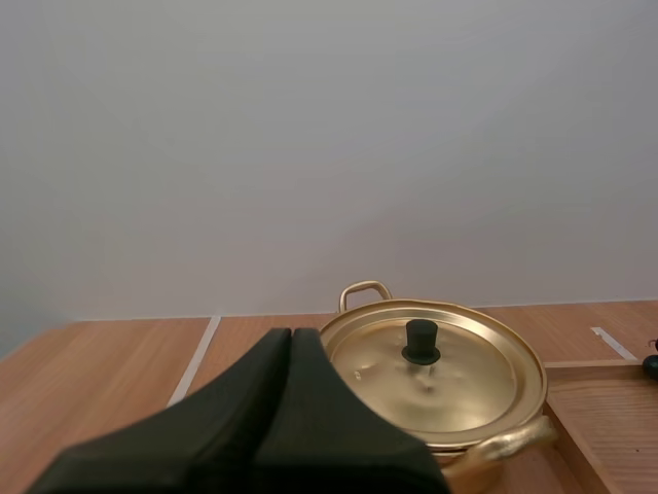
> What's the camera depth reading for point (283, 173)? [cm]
roughly 45.3 centimeters
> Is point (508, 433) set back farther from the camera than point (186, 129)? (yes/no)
no
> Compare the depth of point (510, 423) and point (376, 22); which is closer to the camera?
point (510, 423)
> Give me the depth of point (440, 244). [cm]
roughly 48.5 centimeters
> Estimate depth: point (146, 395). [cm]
roughly 38.9 centimeters
